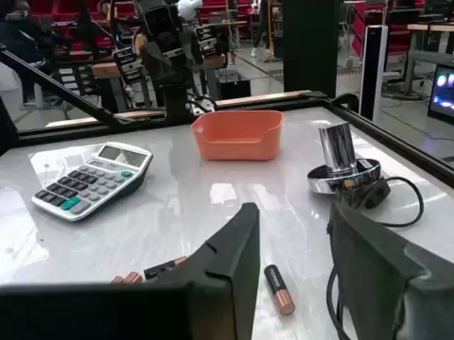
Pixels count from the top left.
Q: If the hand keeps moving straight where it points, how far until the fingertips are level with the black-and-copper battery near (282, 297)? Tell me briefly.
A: Looks like 4.5 inches.
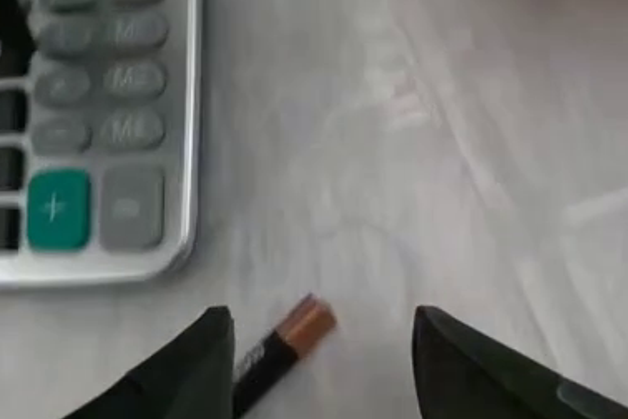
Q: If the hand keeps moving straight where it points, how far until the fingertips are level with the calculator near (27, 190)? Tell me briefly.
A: Looks like 2.0 inches.
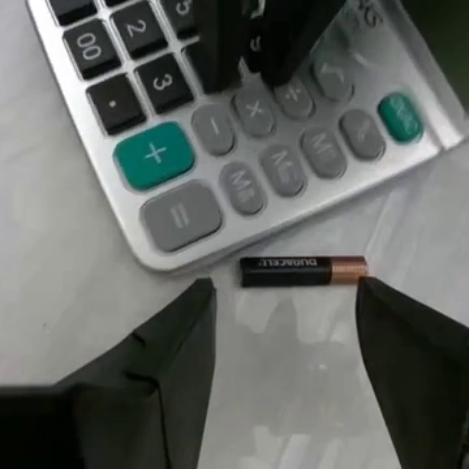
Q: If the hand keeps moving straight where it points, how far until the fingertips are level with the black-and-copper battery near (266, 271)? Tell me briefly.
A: Looks like 1.4 inches.
